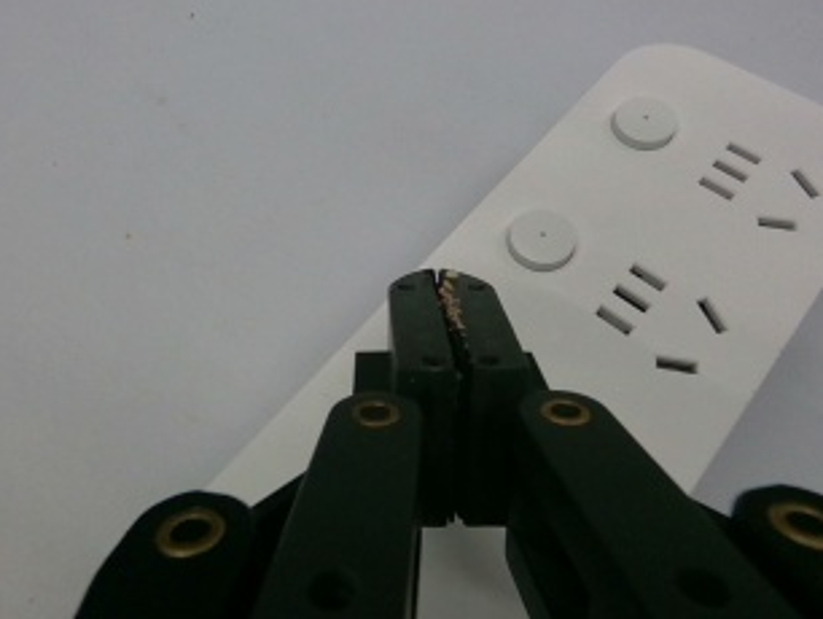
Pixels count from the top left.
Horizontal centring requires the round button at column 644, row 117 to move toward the left.
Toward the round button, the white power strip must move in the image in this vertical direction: up.
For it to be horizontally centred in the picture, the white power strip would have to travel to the left.
